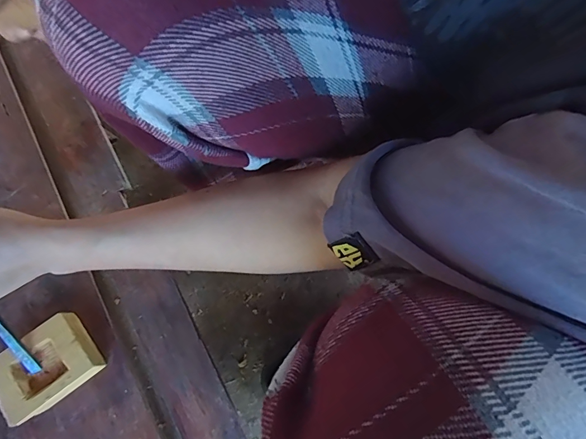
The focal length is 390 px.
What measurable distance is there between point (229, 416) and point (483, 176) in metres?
0.326

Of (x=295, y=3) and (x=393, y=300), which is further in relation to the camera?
(x=295, y=3)

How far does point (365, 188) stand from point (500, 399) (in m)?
0.111

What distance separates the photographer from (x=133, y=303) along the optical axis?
405 millimetres

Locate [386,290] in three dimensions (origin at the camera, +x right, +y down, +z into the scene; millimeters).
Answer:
(45, 34, 190)

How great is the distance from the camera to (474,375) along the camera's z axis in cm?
13.2

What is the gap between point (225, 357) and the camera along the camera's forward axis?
56.1 cm

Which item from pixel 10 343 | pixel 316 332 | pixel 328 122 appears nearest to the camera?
pixel 316 332

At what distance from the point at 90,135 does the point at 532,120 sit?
1.479 ft

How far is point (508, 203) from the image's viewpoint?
15.3 cm

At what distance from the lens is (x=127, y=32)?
17.6cm

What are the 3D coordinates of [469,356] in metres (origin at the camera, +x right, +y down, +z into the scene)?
(0.061, 0.048, 0.139)

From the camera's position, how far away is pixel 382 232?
187 millimetres

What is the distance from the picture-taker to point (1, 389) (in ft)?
1.145

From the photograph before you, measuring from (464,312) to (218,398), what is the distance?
0.292 m

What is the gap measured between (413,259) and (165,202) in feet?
0.639

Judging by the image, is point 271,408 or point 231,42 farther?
point 231,42

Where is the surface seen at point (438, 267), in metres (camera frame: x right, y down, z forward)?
(0.064, 0.021, 0.176)

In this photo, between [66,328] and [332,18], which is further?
[66,328]

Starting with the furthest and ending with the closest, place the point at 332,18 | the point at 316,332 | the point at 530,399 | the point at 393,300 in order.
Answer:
the point at 332,18, the point at 316,332, the point at 393,300, the point at 530,399

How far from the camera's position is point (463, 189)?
168mm

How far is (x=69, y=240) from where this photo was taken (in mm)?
289

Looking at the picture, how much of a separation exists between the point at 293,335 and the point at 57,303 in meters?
0.315
